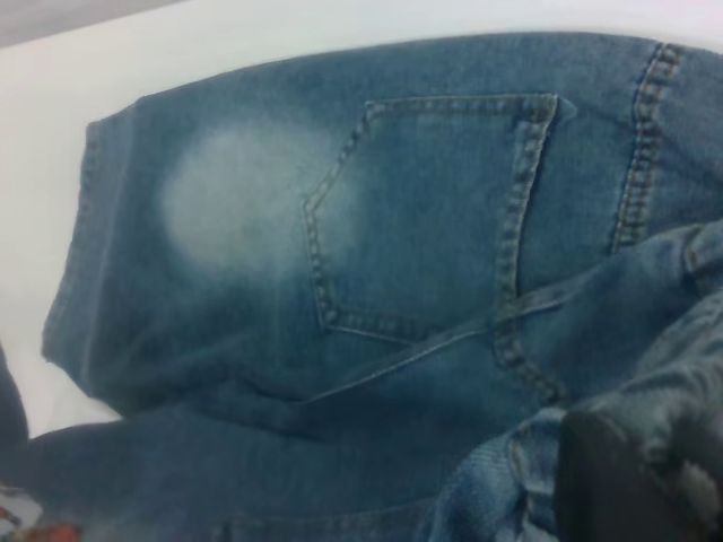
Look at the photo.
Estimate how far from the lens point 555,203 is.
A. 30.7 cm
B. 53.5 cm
A.
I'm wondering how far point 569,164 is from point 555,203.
1.9 cm
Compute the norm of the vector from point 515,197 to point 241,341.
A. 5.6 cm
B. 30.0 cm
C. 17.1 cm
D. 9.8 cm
C.
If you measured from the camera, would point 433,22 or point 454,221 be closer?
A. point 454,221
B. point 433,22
A.
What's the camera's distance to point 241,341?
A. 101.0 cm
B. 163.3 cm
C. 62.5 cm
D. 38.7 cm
D.
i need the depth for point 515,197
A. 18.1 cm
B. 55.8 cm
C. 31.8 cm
C.
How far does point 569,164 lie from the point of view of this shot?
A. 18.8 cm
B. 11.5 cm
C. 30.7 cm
C.
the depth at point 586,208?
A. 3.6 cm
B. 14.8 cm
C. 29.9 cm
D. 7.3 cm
C.
